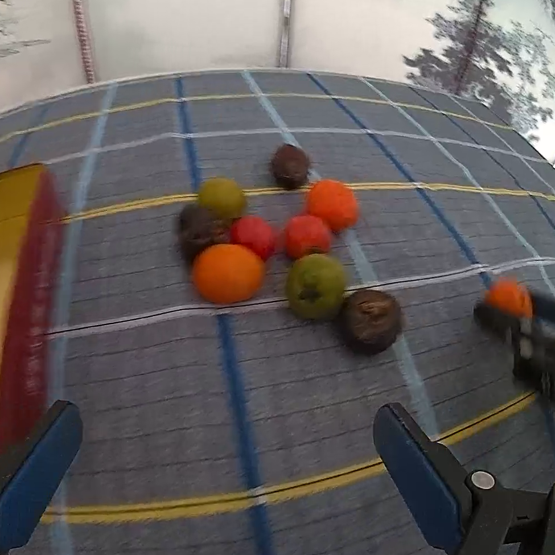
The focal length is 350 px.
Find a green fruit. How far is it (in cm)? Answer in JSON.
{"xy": [315, 285], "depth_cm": 18.3}
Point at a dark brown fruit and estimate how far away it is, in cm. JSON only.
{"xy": [290, 164], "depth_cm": 26.2}
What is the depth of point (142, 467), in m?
0.154
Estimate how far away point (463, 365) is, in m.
0.183
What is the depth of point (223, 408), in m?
0.173
